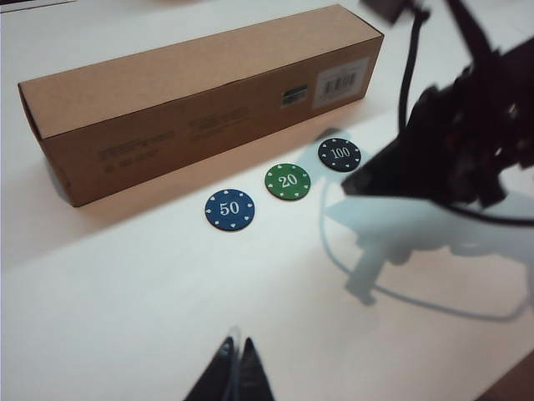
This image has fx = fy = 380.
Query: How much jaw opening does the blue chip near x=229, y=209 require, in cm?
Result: 3.8cm
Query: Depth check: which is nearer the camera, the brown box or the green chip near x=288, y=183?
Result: the brown box
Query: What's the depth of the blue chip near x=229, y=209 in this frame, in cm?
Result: 29.2cm
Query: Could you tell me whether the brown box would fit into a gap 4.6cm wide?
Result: no
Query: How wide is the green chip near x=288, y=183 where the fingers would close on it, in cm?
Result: 3.8cm
